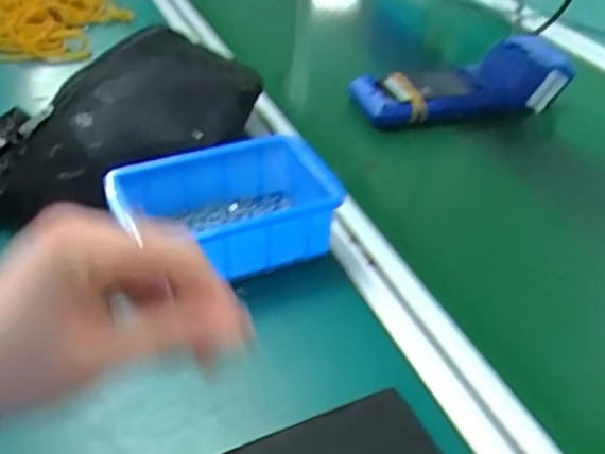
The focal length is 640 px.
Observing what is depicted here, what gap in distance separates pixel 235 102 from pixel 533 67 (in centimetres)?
31.8

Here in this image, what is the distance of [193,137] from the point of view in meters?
0.508

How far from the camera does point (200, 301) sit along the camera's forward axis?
24.0 cm

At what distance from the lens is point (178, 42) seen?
1.873ft

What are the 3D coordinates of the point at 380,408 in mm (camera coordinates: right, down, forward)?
(42, 99, 350)

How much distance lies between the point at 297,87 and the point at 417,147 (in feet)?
3.607

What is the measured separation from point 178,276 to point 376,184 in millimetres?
865

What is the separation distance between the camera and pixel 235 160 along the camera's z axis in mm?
499

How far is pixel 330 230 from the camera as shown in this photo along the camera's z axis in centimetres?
46.4

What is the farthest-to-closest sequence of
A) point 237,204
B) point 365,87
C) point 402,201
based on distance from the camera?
point 402,201, point 365,87, point 237,204

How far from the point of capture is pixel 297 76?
2.000 meters

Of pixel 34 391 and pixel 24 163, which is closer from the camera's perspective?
pixel 34 391

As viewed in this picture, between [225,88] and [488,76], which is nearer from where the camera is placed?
[225,88]

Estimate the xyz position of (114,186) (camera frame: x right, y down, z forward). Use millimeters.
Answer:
(-131, -28, 448)

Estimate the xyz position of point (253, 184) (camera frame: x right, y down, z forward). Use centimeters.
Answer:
(-4.0, -3.4, 51.6)

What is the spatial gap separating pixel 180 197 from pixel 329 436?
0.219 metres

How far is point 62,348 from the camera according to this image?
0.787 feet

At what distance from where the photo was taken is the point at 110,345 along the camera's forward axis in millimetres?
243

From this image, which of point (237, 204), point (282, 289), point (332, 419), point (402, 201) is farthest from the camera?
point (402, 201)

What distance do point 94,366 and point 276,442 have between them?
0.126 metres

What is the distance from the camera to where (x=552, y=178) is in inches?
43.86

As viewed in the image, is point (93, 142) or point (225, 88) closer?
point (93, 142)

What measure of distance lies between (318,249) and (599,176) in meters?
0.795
